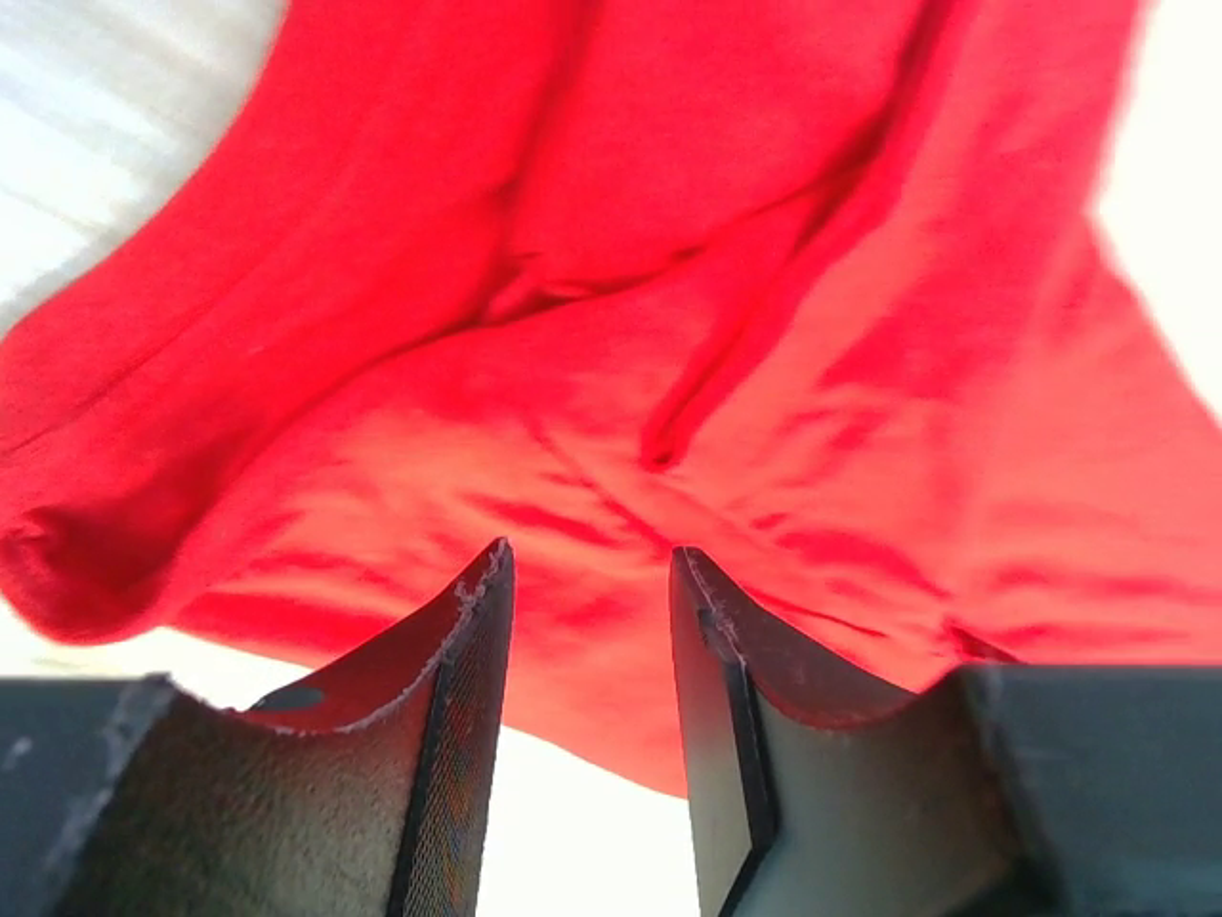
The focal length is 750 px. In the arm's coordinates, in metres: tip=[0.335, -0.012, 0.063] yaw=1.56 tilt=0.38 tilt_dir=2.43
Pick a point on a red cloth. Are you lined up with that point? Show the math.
Red cloth: at (604, 285)
Where the gripper would land: (549, 433)
Gap right in the image: about 0.013 m
Gap up in the image: about 0.039 m
Image right, in the arm's axes = (cos(yaw), sin(yaw)) = (cos(1.56), sin(1.56)) = (0.011, 1.000)
Image up, in the arm's axes = (-sin(yaw), cos(yaw)) = (-1.000, 0.011)
Move = gap right * image right + gap up * image up = 0.013 * (0.011, 1.000) + 0.039 * (-1.000, 0.011) = (-0.039, 0.013) m
New position = tip + move = (0.335, -0.012) + (-0.039, 0.013) = (0.296, 0.001) m
Distance to move = sqrt((-0.039)^2 + 0.013^2) = 0.041 m
Lined up (within 0.02 m)? 0.041 >= 0.02, so no
